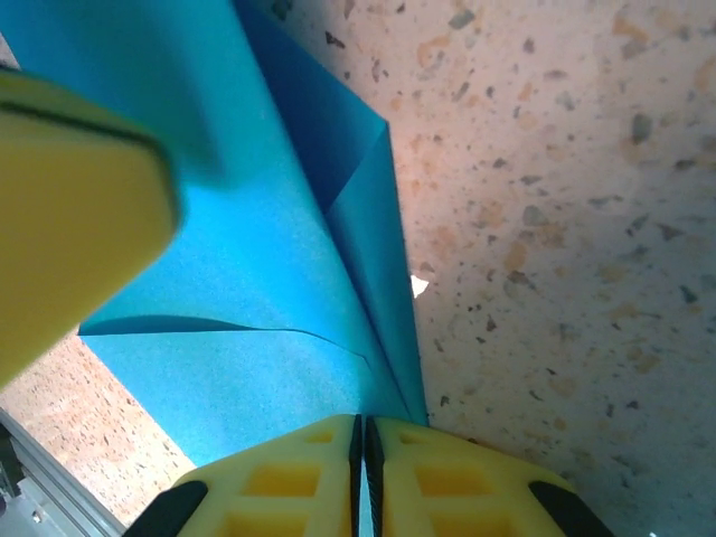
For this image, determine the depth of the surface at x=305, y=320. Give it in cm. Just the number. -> 8.9
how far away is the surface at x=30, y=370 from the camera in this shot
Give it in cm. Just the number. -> 23.2
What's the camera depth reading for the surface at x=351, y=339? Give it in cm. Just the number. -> 8.3
